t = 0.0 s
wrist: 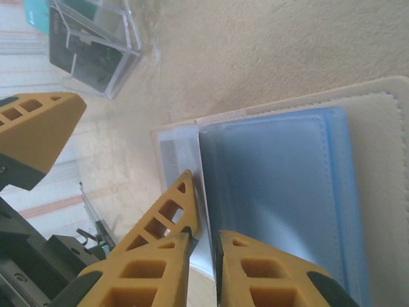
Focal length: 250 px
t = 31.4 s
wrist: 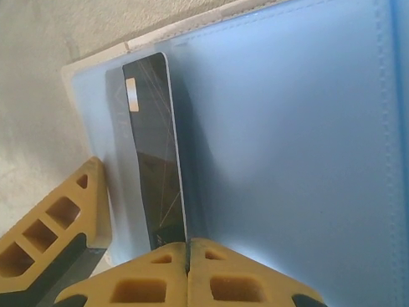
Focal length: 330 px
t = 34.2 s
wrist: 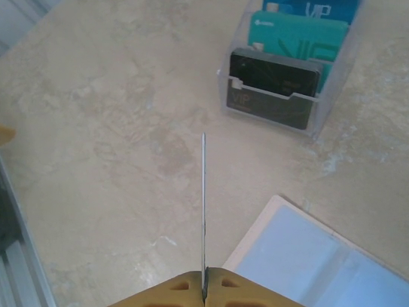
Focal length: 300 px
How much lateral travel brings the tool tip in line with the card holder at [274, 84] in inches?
right: 2.4in
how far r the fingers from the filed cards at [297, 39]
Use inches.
roughly 9.6in
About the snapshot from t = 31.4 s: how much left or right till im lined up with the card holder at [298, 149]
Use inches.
right: 1.1in
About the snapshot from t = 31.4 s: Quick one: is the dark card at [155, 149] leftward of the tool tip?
yes
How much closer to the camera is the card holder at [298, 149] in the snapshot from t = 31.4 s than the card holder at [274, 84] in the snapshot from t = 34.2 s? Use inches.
7.2in
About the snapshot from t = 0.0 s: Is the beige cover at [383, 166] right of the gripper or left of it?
right
